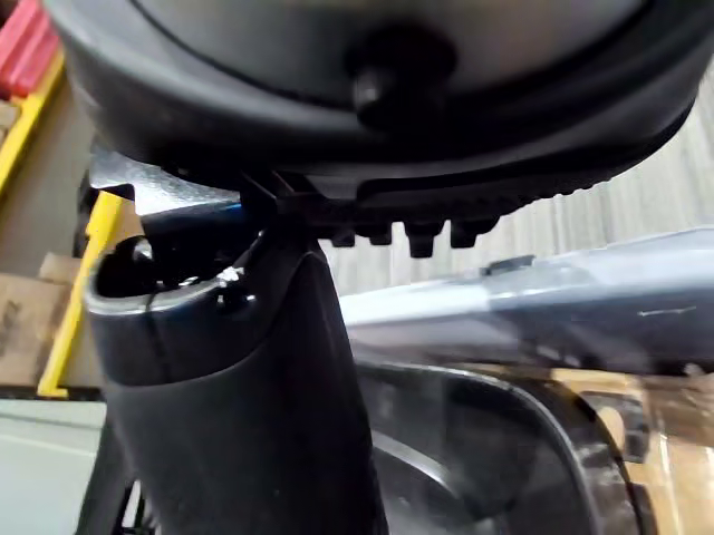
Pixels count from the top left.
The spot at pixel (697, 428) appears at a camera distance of 10.5 cm.
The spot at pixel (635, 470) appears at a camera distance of 10.0 cm.
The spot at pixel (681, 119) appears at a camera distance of 6.3 cm.
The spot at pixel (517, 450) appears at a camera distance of 12.3 cm.
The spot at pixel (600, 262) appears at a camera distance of 10.9 cm.
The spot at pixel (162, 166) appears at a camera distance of 6.2 cm.
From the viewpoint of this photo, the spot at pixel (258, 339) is 5.6 cm away.
